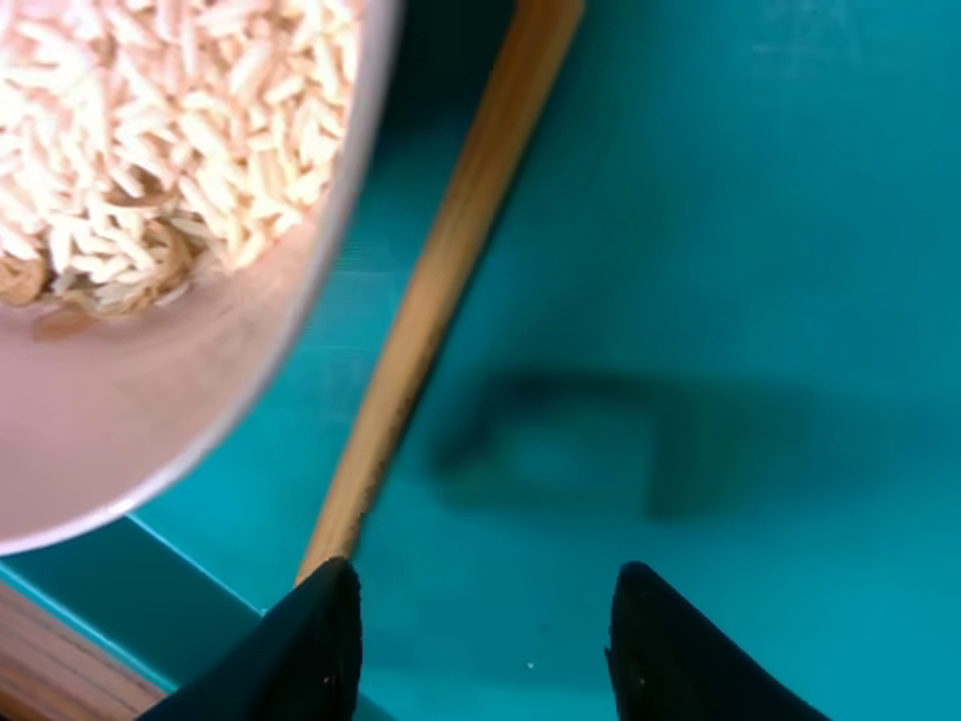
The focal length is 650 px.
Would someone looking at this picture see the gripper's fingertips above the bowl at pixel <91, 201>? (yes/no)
no
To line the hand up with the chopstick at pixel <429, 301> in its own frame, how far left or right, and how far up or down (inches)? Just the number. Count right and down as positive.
(-0.3, -1.6)
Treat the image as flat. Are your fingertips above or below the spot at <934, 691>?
above
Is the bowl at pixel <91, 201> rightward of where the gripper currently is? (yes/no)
no
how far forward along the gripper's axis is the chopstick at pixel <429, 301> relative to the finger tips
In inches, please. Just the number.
0.6
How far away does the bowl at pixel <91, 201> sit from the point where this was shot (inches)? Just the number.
3.1
